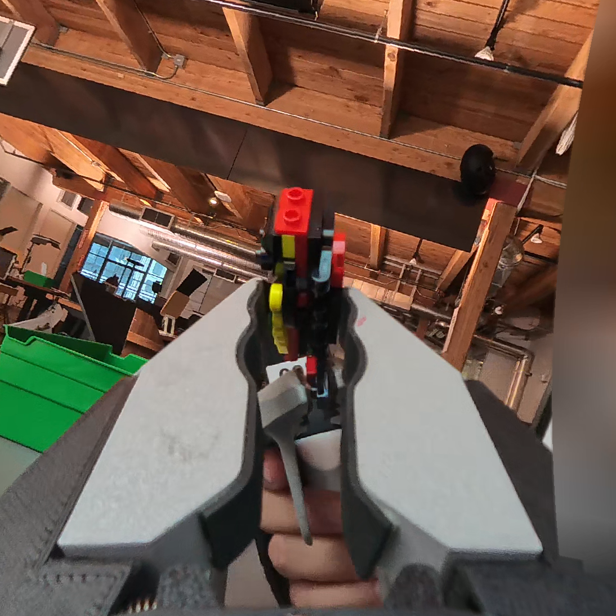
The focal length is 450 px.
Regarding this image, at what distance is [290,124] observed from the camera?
4471 mm

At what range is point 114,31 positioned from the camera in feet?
14.816

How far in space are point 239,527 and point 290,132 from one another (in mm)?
4719

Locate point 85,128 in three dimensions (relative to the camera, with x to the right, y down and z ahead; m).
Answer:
(-2.337, -1.866, 4.821)

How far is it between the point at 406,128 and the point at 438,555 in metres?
4.659

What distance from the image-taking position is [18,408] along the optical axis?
17.05 inches

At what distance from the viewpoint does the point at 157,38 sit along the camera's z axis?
4546 millimetres

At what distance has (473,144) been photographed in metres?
4.217

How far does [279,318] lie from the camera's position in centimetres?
13.3

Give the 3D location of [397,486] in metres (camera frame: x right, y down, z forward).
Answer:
(0.014, 0.029, 0.071)

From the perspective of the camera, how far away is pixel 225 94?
4630 millimetres

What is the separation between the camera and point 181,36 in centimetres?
439.6

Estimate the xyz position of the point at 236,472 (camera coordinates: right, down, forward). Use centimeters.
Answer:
(-1.2, 2.7, 7.3)

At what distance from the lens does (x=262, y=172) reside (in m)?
4.482
